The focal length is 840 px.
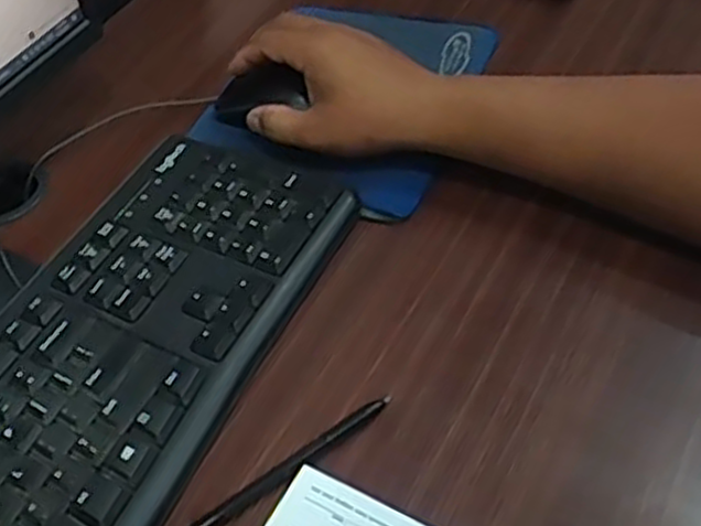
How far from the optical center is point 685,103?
0.465 metres

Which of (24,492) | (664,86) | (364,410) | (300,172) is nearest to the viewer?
(24,492)

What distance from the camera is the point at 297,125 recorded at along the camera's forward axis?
1.733 feet

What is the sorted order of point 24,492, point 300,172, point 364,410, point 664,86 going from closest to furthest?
1. point 24,492
2. point 364,410
3. point 664,86
4. point 300,172

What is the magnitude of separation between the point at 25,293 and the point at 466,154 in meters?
0.275

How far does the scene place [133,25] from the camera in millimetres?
704

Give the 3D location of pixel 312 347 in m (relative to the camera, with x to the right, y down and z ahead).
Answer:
(-0.021, 0.044, 0.449)

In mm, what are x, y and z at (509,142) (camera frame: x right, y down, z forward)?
(90, -70, 501)

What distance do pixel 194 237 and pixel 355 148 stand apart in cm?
11.7

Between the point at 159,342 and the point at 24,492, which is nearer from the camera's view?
the point at 24,492

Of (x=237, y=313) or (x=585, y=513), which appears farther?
(x=237, y=313)

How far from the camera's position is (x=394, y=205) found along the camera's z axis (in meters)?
0.520

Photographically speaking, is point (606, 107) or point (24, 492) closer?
point (24, 492)

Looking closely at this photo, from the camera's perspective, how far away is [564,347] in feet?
1.498

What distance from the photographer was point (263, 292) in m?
0.466

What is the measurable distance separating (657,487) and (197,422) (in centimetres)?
20.7

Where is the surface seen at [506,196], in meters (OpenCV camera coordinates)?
(0.091, -0.041, 0.522)

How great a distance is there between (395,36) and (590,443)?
359mm

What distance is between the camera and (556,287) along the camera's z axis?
0.482 metres

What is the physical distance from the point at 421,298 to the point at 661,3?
343 millimetres

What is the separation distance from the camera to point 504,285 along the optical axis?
485 millimetres

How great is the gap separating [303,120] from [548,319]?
0.611 feet

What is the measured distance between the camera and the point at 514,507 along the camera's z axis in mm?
396
